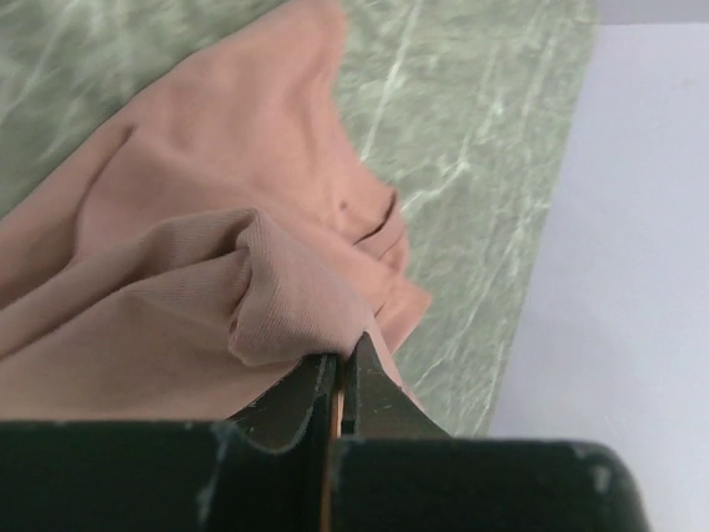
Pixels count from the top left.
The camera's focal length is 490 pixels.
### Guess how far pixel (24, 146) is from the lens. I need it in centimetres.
The depth is 16.7 cm.

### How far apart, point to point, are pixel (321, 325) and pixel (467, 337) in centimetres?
The distance is about 40.2 cm.

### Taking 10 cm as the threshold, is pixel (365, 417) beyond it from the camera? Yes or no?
no

